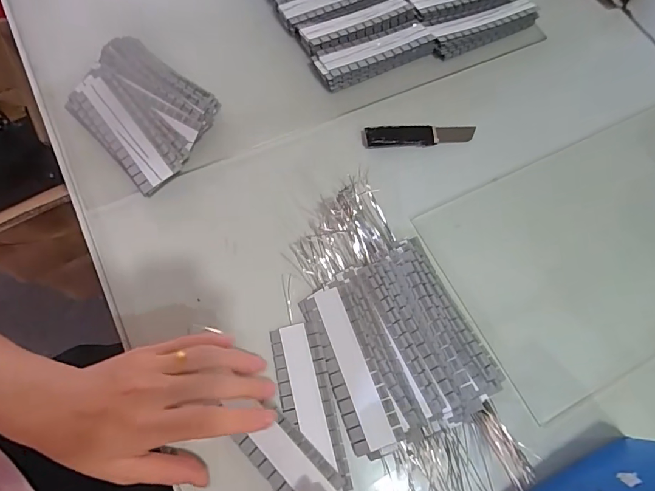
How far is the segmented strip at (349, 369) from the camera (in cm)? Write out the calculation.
Edge pixels: (314, 293), (390, 447)
Physical size across the view ≈ 13.6 cm
Size in the image = √((390 - 314)² + (447 - 293)²) = 172 px
Focal length ≈ 420 px
Depth = focal length · physical size / size in the image = 420 · 13.6 / 172 = 33.2 cm
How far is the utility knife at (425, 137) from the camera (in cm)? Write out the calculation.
Edge pixels: (361, 138), (474, 133)
Physical size across the view ≈ 11.2 cm
Size in the image = √((474 - 361)² + (138 - 133)²) = 113 px
Depth = focal length · physical size / size in the image = 420 · 11.2 / 113 = 41.6 cm
